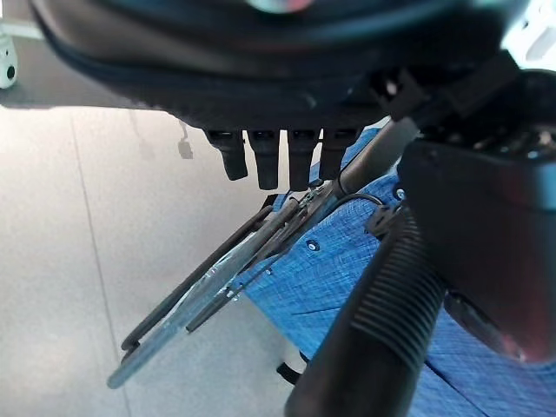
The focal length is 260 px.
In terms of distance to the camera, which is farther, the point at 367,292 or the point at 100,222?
the point at 100,222

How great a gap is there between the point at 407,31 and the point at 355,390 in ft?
0.267

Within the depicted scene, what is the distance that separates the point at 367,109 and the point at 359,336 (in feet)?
0.209

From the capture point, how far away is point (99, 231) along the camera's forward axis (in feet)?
2.182

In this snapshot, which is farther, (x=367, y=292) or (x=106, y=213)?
(x=106, y=213)

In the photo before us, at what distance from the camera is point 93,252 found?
2.099 ft

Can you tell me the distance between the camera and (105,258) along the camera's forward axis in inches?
25.48

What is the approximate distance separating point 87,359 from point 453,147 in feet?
2.455

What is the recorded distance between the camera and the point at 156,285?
678 mm

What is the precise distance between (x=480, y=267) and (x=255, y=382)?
77.0cm

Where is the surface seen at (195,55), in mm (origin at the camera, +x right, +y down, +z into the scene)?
(-19, -32, 52)

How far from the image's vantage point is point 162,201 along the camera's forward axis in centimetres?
78.2

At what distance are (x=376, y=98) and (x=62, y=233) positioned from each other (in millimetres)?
795

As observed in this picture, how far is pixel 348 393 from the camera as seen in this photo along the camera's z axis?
6.7 cm

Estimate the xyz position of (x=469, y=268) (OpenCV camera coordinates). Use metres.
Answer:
(0.044, 0.012, 0.065)

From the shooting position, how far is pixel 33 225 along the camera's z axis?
60.1 centimetres

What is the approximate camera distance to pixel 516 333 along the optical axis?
0.226 ft

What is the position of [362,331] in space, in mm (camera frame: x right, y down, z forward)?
(21, 32, 76)

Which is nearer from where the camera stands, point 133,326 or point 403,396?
point 403,396

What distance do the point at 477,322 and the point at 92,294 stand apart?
0.748 metres

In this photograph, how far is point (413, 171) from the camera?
63 millimetres
